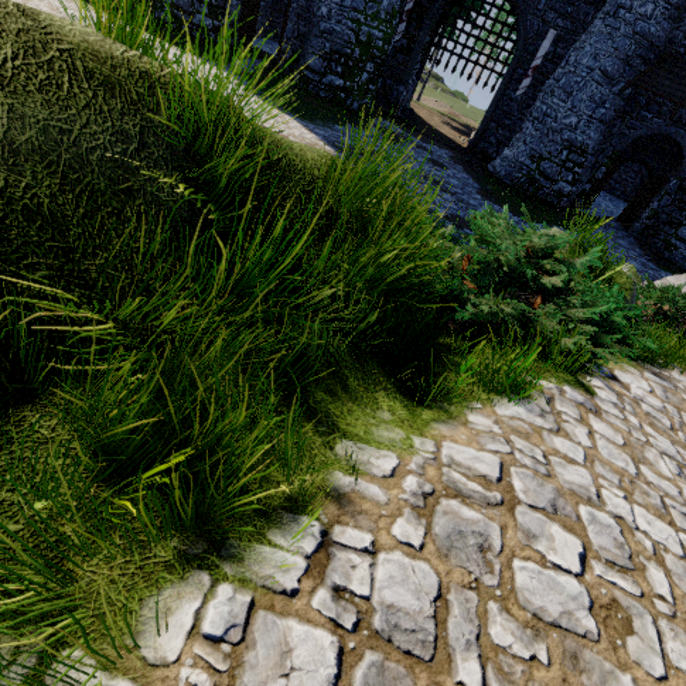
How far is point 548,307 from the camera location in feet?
16.7

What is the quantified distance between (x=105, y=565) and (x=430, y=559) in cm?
139

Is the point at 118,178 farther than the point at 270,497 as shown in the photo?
Yes

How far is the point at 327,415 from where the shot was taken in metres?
2.78

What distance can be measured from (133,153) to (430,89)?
206 feet

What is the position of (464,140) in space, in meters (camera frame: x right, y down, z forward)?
(7.32, -12.13, 29.56)

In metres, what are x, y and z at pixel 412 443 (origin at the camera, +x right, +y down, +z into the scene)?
(0.42, 0.63, 2.76)

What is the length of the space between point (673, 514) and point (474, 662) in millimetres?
2324

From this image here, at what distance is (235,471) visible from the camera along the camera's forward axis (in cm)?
216

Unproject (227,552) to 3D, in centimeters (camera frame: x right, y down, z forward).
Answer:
(-49, 88, 179)

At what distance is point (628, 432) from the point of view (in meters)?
4.01

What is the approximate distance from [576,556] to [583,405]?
193 centimetres

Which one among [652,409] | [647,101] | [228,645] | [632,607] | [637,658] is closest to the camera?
[228,645]

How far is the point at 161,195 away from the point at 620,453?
3.84 meters

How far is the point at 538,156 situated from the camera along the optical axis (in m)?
22.8

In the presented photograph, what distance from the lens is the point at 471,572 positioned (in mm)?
2051

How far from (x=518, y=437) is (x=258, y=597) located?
217 cm

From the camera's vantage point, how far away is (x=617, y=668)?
6.37ft

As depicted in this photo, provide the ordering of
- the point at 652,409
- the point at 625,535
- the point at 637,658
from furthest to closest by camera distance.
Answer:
the point at 652,409 > the point at 625,535 > the point at 637,658

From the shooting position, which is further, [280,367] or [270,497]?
[280,367]

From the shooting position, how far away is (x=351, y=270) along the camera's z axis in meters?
3.71

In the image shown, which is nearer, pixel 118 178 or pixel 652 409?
pixel 118 178

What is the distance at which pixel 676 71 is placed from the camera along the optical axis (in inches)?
812
